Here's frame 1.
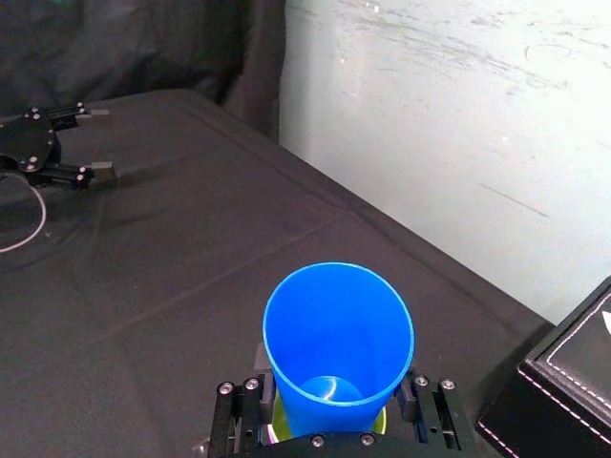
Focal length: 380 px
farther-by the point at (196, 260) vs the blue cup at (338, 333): 0.234 meters
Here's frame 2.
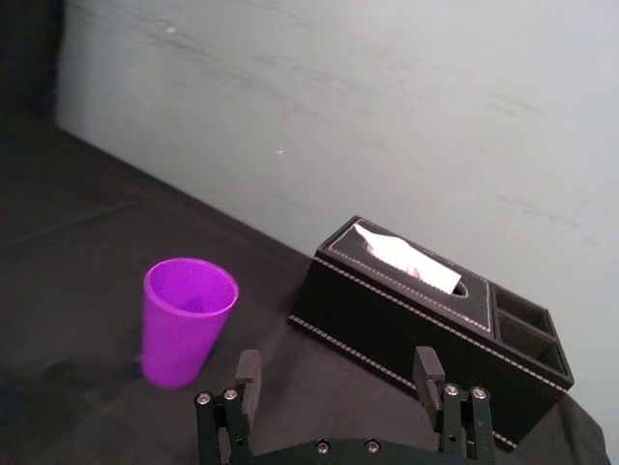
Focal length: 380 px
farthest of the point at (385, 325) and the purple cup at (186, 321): the point at (385, 325)
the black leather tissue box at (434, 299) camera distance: 0.343 meters
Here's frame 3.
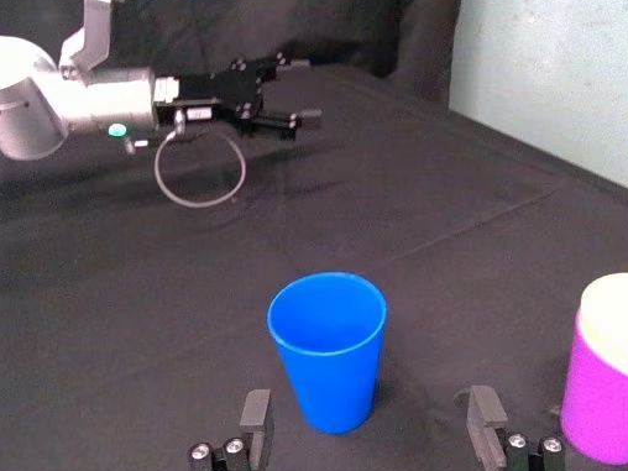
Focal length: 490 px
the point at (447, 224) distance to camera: 0.467 meters
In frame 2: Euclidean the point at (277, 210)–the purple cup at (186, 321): 0.591 meters
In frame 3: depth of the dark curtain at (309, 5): 0.879 meters
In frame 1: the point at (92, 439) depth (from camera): 0.271 meters
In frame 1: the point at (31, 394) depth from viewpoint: 0.296 meters
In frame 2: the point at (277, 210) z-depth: 0.825 meters
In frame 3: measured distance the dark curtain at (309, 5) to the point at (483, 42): 0.364 meters
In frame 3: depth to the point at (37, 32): 0.795 meters
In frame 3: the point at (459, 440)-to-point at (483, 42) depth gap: 0.694 meters
